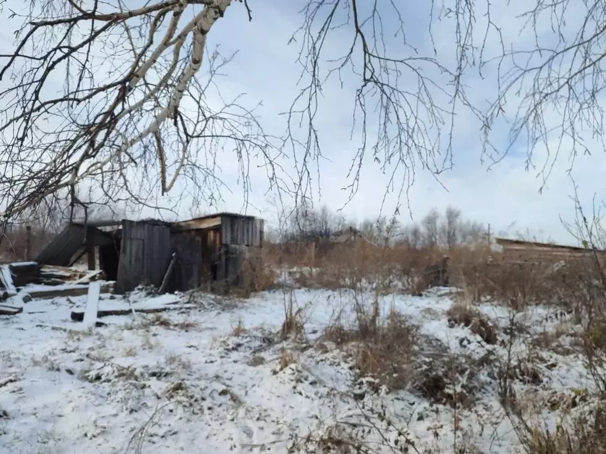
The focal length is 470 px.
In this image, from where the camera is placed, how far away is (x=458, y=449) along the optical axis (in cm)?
368

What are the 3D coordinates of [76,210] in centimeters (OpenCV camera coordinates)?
(-133, -9, 278)

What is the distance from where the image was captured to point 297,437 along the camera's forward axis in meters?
4.04

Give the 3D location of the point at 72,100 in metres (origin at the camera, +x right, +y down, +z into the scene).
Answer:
(-1.20, -0.66, 2.46)

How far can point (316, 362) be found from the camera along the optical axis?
5.85 m

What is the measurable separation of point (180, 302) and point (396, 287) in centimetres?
487

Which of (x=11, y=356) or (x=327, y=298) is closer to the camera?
(x=11, y=356)

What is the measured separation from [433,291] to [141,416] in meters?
9.55

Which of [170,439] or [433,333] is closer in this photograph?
[170,439]

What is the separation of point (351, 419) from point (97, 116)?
336cm

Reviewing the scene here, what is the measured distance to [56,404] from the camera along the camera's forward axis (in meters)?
4.51

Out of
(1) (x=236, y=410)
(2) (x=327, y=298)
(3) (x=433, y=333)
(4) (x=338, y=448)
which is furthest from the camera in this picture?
(2) (x=327, y=298)

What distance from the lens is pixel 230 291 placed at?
38.4 feet

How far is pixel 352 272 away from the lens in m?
8.31

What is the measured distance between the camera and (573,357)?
221 inches

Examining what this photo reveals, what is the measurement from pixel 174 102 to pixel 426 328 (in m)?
5.51

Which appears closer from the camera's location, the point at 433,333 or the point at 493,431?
the point at 493,431

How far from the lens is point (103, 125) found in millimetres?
2552

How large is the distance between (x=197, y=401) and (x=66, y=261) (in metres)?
9.80

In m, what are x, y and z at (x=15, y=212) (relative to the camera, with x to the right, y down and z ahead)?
(-1.42, -0.07, 2.35)

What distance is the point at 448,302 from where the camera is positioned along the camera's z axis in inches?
396

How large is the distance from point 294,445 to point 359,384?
1.39 m

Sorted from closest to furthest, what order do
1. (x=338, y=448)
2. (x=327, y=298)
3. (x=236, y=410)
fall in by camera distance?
1. (x=338, y=448)
2. (x=236, y=410)
3. (x=327, y=298)
